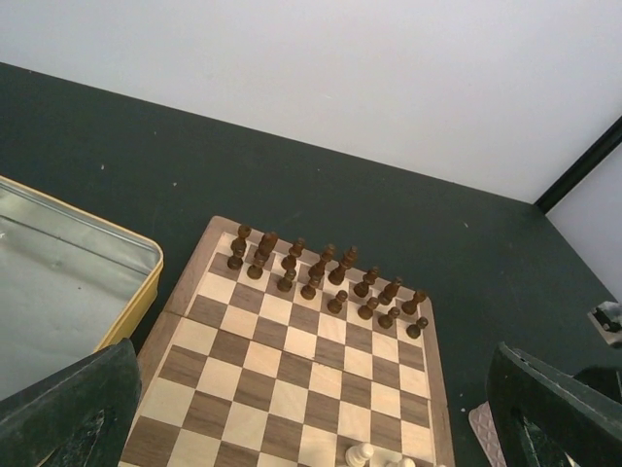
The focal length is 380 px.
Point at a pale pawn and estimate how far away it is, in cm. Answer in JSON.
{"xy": [357, 452], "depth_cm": 30.2}
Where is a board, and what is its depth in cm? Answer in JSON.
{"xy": [259, 378], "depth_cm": 32.4}
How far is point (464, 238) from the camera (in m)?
0.67
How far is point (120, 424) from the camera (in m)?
0.09
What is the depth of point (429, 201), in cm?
71.7
